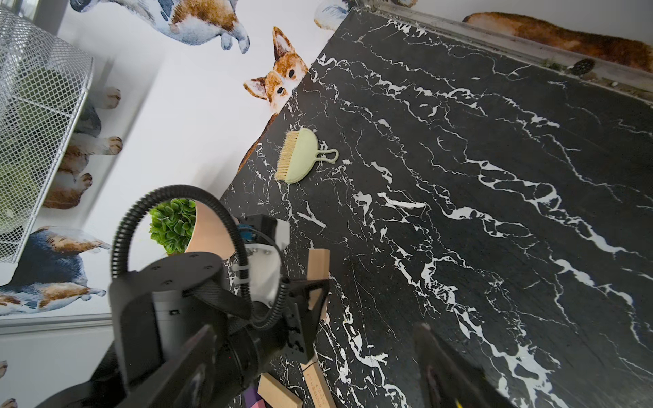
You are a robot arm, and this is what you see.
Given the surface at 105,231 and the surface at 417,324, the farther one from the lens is the surface at 105,231.
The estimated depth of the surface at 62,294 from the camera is 67.1 cm.
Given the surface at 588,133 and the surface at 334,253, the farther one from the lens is the surface at 334,253.
